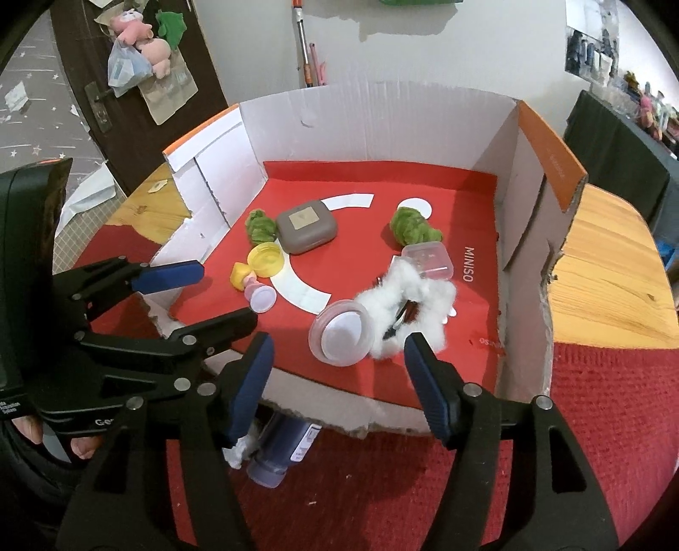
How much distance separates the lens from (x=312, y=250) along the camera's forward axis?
0.718 ft

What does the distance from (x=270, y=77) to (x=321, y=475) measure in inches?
58.77

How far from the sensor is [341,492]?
0.353 ft

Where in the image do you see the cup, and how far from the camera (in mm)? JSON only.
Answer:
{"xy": [340, 337], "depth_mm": 152}

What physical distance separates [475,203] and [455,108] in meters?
0.089

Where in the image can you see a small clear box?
[427,260]

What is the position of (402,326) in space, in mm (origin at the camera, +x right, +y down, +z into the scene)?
(38, 33, 149)

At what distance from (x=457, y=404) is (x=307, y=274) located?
155 mm

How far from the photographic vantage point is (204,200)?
0.226 m

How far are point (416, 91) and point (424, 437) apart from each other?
25.0cm

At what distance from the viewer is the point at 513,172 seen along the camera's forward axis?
0.177 m

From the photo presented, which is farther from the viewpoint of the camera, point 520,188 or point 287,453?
point 520,188

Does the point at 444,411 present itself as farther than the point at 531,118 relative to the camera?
No

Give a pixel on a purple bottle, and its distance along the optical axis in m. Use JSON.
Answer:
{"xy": [282, 449], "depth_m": 0.109}

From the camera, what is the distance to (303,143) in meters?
0.250

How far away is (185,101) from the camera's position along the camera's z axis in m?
0.973

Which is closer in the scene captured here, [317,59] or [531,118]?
[531,118]

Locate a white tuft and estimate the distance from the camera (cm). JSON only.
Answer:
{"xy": [240, 454], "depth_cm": 11.4}

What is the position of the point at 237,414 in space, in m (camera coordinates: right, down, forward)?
(-0.031, 0.044, 0.067)

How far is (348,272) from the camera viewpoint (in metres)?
0.199

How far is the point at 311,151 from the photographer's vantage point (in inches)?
10.04
